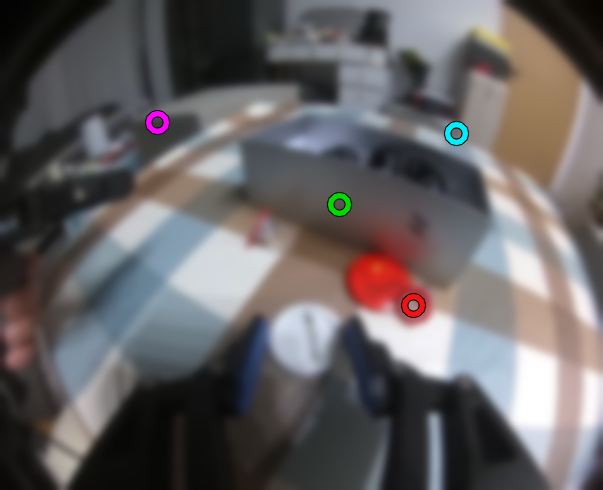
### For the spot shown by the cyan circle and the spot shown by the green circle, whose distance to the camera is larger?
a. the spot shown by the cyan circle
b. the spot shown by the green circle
a

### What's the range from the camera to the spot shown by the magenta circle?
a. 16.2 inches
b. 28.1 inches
a

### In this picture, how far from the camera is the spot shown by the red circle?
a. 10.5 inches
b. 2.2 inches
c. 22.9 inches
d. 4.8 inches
d

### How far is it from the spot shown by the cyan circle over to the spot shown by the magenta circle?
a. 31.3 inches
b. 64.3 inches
b

